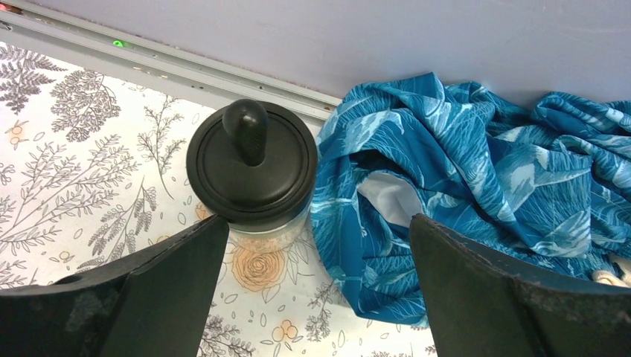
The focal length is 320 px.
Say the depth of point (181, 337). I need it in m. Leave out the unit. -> 0.102
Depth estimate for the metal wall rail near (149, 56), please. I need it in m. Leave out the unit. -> 0.289
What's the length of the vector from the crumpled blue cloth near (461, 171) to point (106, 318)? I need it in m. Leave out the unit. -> 0.227
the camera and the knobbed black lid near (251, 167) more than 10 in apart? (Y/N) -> N
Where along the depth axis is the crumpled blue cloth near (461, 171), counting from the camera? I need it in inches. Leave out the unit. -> 9.2
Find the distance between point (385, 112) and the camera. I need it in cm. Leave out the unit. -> 22.7
